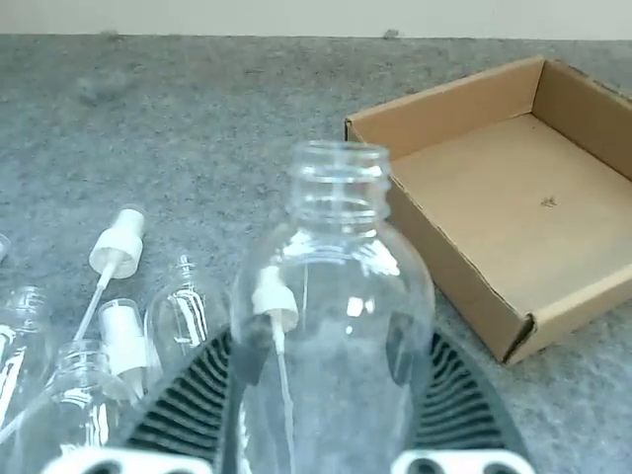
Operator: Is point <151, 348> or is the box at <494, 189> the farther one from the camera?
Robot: That's the box at <494, 189>.
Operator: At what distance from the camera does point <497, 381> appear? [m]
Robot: 0.193 m or so.
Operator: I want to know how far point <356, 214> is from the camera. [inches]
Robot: Around 5.1 in.
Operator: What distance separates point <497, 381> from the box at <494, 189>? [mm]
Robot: That's roughly 123 mm.
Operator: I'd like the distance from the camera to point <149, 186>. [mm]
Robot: The depth is 285 mm.
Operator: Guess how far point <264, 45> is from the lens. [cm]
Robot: It's about 40.3 cm away.
